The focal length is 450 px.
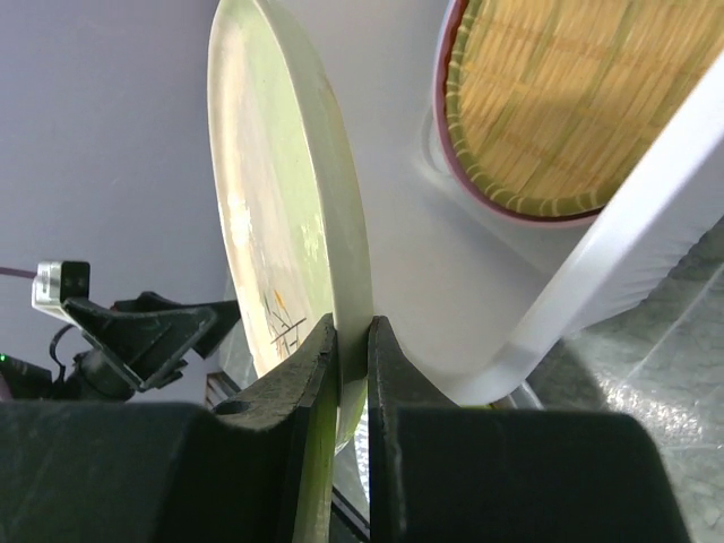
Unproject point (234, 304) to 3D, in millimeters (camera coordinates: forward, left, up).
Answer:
(481, 147, -38)

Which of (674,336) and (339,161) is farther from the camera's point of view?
(674,336)

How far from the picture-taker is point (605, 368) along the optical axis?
0.284 metres

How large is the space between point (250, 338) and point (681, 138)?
240mm

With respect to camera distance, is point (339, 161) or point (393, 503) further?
point (339, 161)

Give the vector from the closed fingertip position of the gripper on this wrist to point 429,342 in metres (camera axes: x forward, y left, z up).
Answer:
(0.246, -0.057, -0.046)

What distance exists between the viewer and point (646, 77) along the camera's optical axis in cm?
20.3

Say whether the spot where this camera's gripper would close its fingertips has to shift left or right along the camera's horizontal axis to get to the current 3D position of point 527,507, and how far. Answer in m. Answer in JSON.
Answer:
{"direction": "right", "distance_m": 0.016}

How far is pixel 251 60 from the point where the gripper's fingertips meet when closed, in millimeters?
139

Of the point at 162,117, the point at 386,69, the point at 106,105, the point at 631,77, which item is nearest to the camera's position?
the point at 631,77

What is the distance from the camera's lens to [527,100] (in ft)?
0.849

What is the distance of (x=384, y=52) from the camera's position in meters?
0.452

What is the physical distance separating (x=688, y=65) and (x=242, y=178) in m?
0.225

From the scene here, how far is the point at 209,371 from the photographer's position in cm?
85.2

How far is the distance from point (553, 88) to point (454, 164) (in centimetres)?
7.5

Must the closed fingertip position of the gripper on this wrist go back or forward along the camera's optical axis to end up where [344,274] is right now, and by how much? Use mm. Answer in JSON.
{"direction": "back", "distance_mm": 26}

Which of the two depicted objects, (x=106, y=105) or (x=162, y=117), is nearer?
(x=106, y=105)

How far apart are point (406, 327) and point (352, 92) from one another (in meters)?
0.259

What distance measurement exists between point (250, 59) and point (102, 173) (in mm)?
588

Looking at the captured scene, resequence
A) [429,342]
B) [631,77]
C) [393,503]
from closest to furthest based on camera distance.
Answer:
1. [393,503]
2. [631,77]
3. [429,342]

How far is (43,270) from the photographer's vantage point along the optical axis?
0.407 m

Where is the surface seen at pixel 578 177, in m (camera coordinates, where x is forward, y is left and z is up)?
(0.225, -0.106, 0.047)

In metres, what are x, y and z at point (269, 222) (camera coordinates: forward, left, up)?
(0.237, 0.054, 0.025)

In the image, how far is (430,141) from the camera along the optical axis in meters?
0.387

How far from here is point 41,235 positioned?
0.642m

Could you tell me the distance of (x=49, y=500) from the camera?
0.030 metres

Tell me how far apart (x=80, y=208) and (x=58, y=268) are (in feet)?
1.022
